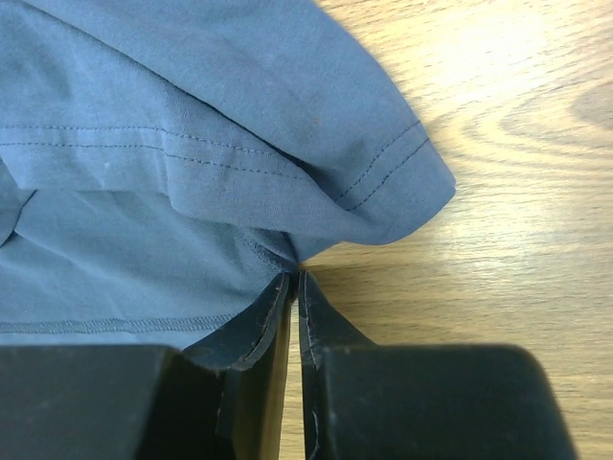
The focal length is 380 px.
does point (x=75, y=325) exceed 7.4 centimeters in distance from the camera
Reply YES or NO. YES.
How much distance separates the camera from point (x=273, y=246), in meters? 0.143 meters.
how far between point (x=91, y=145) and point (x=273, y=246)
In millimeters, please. 79 millimeters.
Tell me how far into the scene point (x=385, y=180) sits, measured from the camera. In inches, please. 5.0 inches.
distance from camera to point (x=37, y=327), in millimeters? 190 millimeters.
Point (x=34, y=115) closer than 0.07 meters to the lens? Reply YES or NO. NO.
